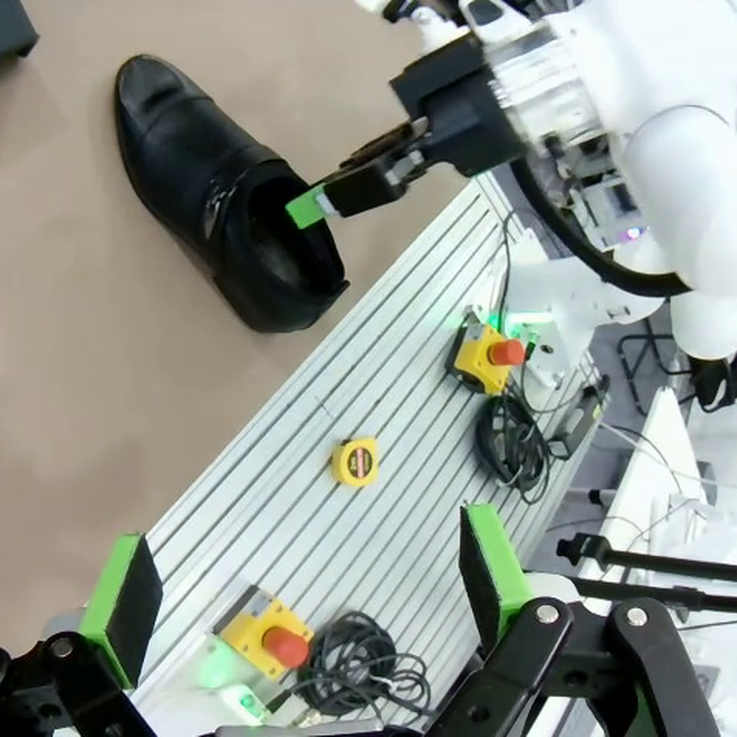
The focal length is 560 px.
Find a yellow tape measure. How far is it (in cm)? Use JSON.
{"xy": [355, 459], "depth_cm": 69.8}
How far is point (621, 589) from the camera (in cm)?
54.1
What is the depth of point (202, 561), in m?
0.60
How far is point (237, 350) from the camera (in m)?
0.48
